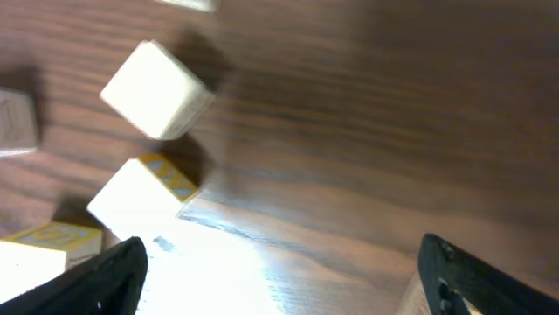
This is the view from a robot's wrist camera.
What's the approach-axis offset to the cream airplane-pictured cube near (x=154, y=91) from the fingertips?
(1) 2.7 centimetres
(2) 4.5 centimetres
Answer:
2
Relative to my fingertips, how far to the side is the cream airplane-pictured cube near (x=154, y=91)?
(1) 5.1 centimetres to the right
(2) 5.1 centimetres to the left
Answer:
2
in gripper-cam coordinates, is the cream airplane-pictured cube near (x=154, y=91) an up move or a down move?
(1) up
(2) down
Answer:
1
